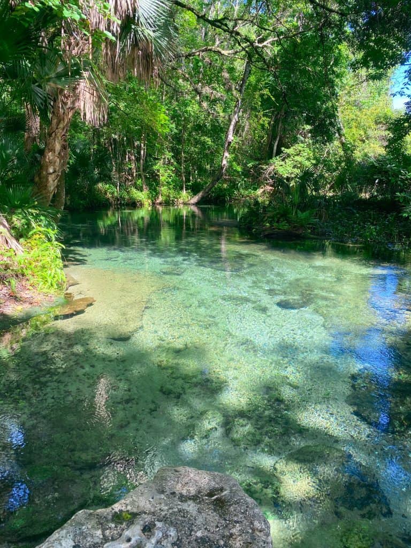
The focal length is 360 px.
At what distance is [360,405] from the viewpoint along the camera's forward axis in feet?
8.15

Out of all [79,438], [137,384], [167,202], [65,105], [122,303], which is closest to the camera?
[79,438]

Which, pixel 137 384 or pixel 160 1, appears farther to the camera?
pixel 160 1

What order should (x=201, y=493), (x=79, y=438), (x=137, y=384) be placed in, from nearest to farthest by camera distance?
(x=201, y=493)
(x=79, y=438)
(x=137, y=384)

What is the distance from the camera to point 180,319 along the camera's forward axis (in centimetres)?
395

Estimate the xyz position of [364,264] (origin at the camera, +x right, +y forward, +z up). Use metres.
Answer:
(3.07, 6.89, 0.18)

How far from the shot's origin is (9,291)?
13.4 feet

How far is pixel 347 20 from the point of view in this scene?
6.00 m

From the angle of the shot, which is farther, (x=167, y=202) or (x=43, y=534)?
(x=167, y=202)

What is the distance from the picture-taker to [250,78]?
20.1m

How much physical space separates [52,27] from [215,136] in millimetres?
18316

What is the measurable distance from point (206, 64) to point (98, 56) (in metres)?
11.8

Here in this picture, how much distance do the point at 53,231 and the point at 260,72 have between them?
19.0 metres

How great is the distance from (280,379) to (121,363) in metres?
1.30

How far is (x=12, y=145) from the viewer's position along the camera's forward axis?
5.01 metres

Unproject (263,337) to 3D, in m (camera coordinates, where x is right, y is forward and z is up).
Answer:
(0.57, 3.54, -0.64)

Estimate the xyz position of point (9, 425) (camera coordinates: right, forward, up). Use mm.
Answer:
(-1185, 2160, -916)

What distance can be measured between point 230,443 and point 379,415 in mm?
1051

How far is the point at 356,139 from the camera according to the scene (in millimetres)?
26375

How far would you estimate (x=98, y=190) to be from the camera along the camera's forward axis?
18.5 m

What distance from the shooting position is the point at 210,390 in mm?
2637

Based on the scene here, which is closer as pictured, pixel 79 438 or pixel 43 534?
pixel 43 534

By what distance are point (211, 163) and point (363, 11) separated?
17.6 m
